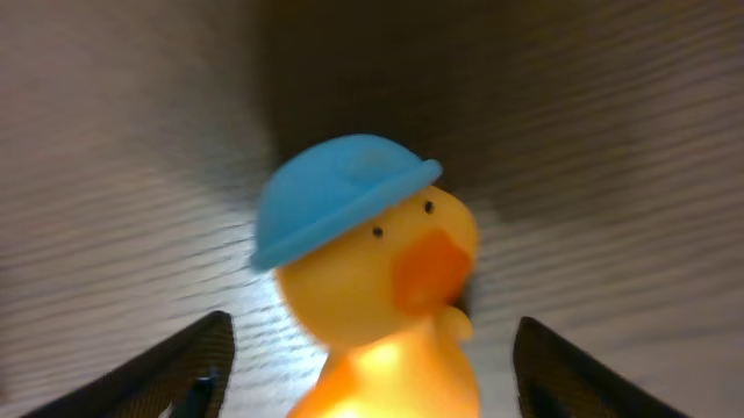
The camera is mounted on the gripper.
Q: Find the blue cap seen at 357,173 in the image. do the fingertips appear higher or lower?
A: lower
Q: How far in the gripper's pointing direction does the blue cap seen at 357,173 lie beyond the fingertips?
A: 0.6 centimeters
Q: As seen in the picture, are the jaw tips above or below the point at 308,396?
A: above
